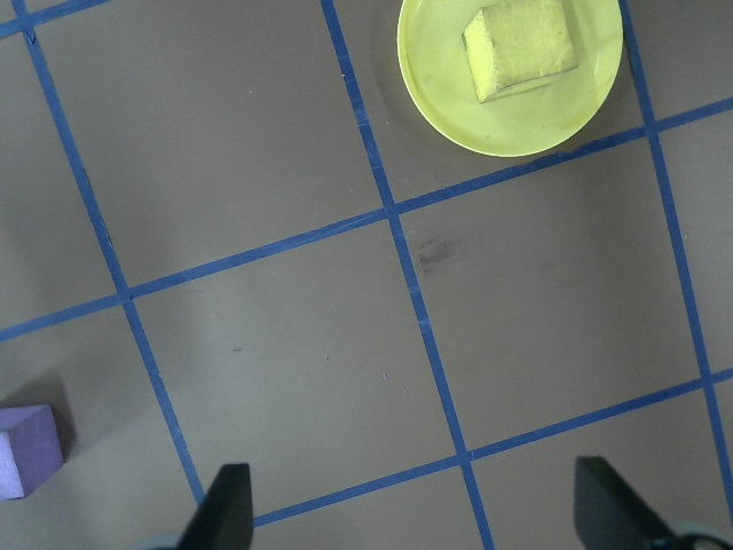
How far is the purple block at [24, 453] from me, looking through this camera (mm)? Around 428 mm.
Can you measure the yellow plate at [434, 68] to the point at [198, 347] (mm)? Around 315 mm.
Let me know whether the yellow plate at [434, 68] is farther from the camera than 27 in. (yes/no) No.
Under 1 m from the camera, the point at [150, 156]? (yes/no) Yes.
